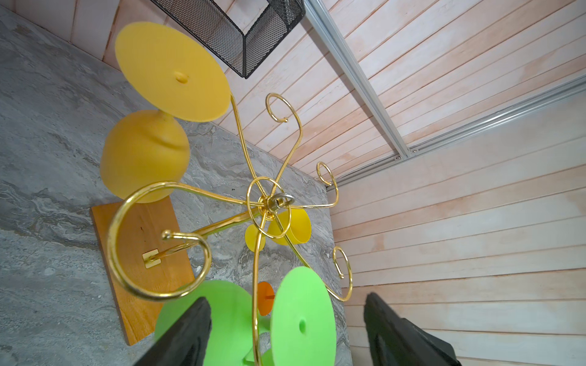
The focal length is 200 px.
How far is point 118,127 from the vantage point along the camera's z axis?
0.626 ft

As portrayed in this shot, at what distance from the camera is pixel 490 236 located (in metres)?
0.637

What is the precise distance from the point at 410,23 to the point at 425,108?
0.928 feet

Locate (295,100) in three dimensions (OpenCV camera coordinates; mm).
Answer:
(23, -234, 590)

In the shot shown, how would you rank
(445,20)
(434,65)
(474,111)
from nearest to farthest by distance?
(445,20), (434,65), (474,111)

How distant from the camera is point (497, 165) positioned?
65.9 centimetres

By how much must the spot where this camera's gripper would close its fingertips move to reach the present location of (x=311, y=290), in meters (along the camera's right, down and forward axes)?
(0.018, 0.026, 0.066)

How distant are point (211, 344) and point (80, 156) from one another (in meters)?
0.387

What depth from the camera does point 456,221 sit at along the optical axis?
2.293 feet

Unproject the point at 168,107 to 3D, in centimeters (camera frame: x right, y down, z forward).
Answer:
(-7.8, -4.9, 13.5)

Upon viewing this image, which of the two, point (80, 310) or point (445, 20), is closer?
point (80, 310)

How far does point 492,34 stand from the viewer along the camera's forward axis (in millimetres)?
473

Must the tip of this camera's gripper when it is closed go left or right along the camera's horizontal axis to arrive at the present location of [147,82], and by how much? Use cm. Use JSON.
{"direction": "left", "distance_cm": 8.8}

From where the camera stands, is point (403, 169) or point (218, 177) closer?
point (218, 177)

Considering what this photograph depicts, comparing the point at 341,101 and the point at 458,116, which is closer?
the point at 341,101

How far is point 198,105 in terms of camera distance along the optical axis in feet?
0.495

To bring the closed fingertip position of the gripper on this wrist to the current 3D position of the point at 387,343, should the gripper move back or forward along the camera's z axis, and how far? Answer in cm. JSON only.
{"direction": "back", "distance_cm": 2.1}

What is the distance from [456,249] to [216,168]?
80.1cm

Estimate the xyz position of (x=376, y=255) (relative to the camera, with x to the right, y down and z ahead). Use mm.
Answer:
(361, 262, 839)

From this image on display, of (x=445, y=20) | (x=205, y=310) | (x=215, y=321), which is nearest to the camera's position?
(x=205, y=310)

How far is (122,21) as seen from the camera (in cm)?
37.4

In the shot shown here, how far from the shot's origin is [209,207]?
0.498 m

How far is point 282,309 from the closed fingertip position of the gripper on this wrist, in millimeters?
45

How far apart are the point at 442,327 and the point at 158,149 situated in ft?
2.977

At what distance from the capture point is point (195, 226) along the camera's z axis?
458 millimetres

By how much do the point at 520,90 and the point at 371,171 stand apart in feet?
1.589

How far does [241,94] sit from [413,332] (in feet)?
1.911
